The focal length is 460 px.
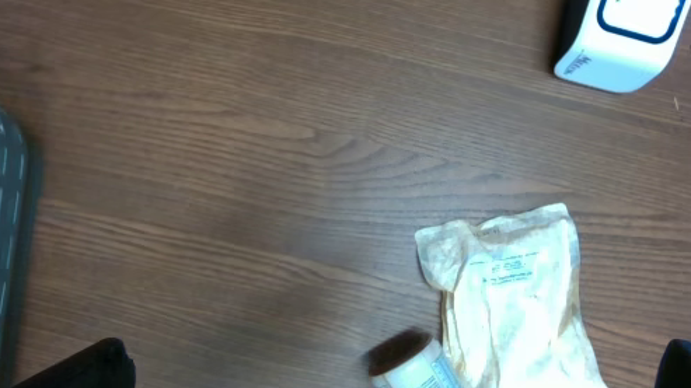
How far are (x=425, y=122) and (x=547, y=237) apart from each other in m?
0.158

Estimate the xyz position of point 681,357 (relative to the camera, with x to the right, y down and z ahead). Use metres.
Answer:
(0.064, 0.031, 0.081)

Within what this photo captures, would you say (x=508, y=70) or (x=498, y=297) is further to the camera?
(x=508, y=70)

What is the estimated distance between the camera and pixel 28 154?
0.414m

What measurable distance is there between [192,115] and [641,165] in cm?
44.9

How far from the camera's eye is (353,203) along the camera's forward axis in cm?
43.5

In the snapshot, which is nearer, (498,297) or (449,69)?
(498,297)

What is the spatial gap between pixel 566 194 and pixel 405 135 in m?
0.172

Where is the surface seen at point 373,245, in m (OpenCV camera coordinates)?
(0.027, 0.049, 0.430)

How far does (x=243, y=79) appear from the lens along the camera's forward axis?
44.7 cm

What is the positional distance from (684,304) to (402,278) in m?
0.287

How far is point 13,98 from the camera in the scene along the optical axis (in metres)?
0.439

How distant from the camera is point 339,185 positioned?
17.18 inches

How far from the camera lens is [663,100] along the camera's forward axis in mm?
457

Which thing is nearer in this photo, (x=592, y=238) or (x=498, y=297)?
(x=498, y=297)

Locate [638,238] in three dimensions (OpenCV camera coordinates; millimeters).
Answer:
(294, 45, 438)

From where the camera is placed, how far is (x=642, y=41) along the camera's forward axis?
394 millimetres

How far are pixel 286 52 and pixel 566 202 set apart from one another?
31.3 centimetres

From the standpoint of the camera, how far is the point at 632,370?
421 millimetres

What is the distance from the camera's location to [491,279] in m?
0.398

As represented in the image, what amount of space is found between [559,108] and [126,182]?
1.401 ft
